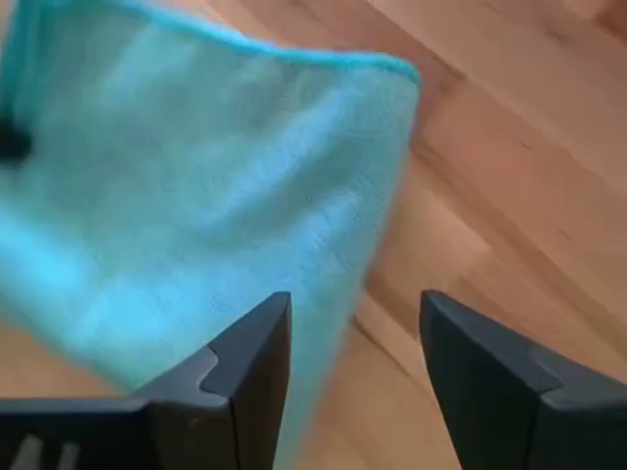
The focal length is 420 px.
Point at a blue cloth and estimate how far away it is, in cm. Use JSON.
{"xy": [195, 200], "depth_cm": 18.1}
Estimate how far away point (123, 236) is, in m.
0.187
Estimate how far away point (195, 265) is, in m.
0.178
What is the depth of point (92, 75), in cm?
19.3
